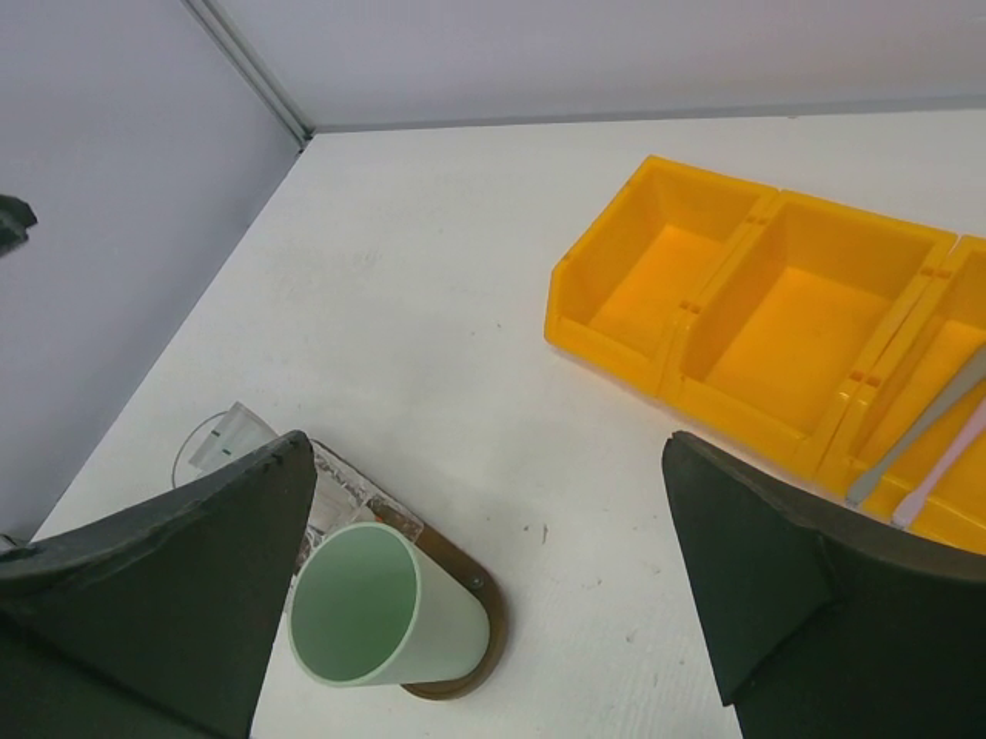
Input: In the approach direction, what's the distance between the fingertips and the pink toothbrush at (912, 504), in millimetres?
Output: 77 millimetres.
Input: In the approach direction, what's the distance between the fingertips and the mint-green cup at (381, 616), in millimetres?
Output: 48 millimetres.
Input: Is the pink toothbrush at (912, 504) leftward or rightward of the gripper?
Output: Right!
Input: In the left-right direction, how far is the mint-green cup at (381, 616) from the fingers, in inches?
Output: Around 3.0 inches to the left.
